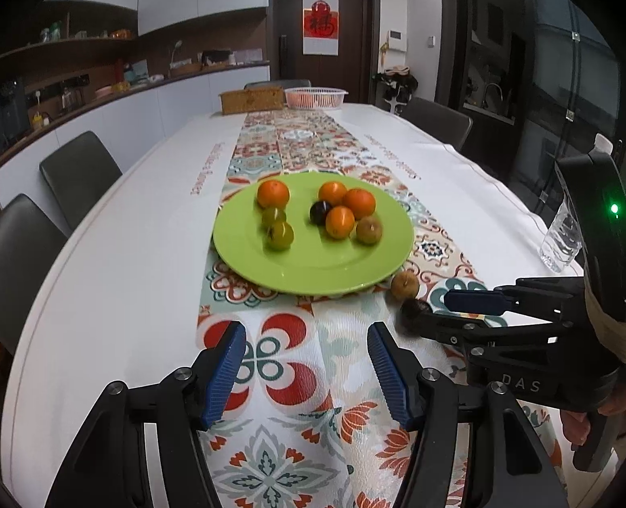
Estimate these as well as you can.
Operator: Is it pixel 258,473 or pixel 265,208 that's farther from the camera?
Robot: pixel 265,208
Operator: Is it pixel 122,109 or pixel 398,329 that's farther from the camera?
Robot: pixel 122,109
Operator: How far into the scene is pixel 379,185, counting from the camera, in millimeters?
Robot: 373
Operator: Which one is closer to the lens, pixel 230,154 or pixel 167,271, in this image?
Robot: pixel 167,271
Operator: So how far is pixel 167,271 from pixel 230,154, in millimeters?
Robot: 338
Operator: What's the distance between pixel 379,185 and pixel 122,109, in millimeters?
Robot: 1487
